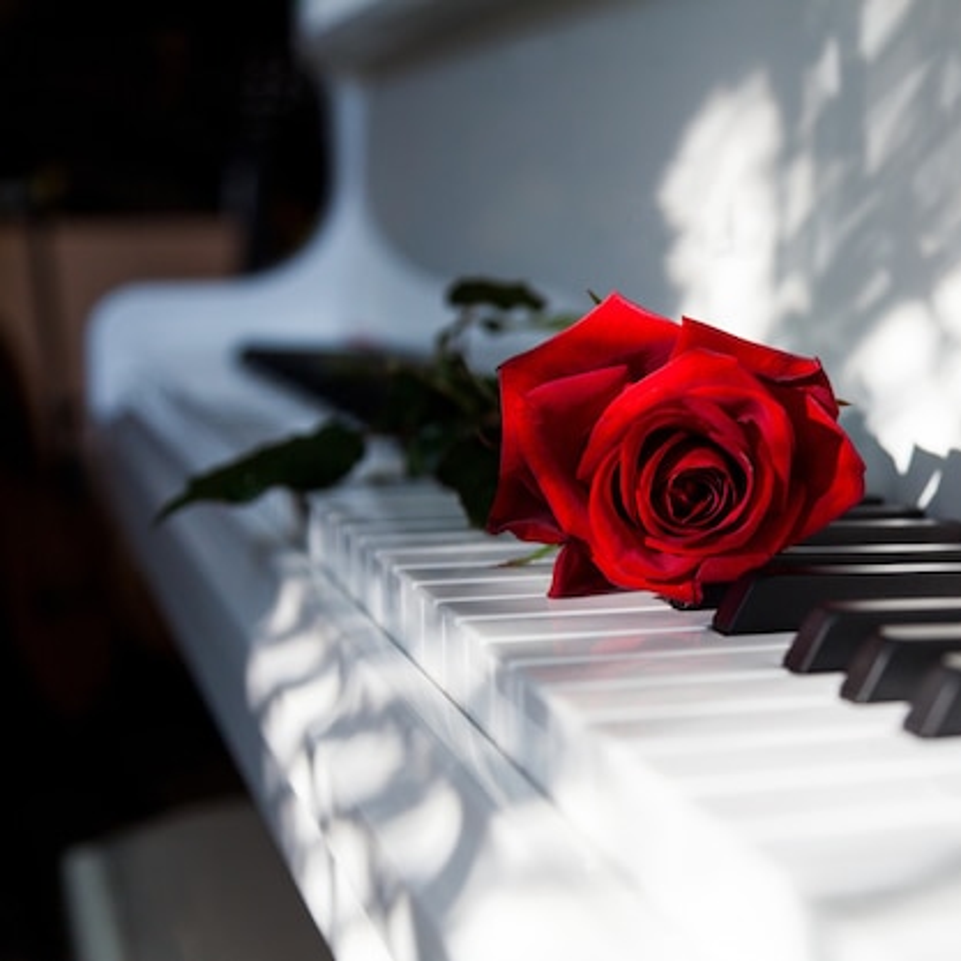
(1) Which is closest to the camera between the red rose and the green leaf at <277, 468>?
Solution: red rose
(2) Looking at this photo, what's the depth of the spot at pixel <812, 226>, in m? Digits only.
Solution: 0.622
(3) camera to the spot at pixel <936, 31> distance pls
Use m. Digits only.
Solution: 0.565
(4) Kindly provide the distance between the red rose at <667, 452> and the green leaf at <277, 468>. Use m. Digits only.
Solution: 0.209
